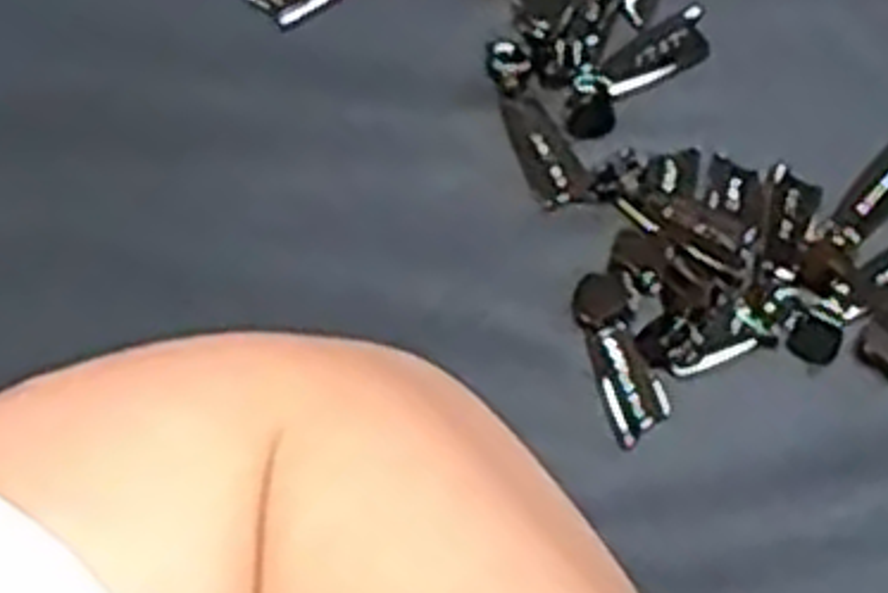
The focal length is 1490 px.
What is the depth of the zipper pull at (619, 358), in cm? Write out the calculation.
Edge pixels: (591, 271), (646, 435)
Physical span: about 3.8 cm
Apparent span = sqrt((646 - 591)^2 + (435 - 271)^2) = 173 px
Depth = focal length * physical span / apparent span = 1490 * 3.8 / 173 = 32.7 cm
